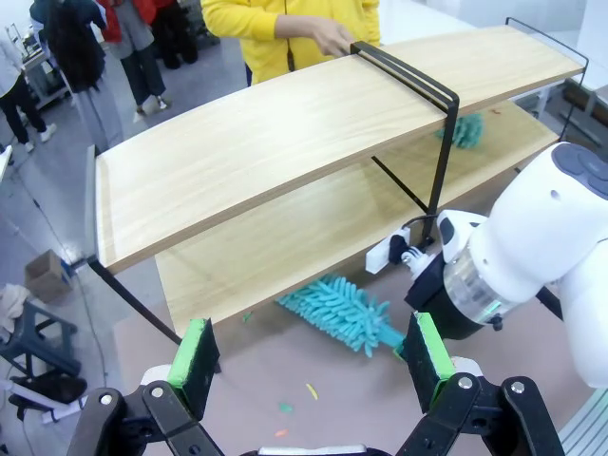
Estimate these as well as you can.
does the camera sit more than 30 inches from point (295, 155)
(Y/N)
N
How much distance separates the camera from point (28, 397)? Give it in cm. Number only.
107.4
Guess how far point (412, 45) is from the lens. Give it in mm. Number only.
473
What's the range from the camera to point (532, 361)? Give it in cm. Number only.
48.2
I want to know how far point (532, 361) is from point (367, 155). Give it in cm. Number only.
47.5
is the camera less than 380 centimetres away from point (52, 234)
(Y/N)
Y
